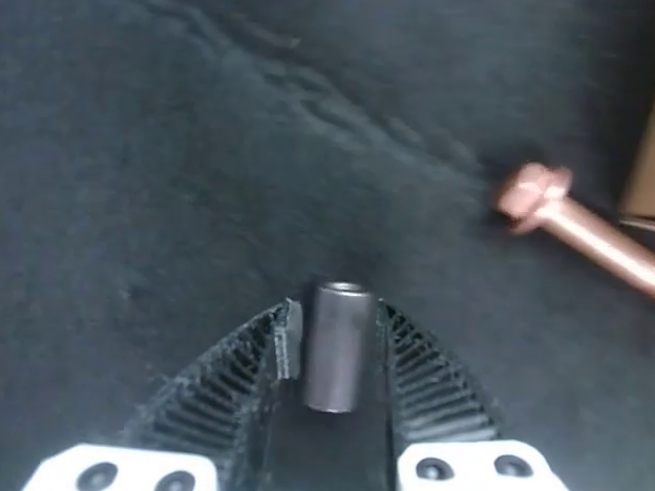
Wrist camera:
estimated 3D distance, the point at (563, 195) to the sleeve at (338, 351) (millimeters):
73
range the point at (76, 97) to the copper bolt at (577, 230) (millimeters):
161
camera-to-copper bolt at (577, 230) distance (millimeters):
126
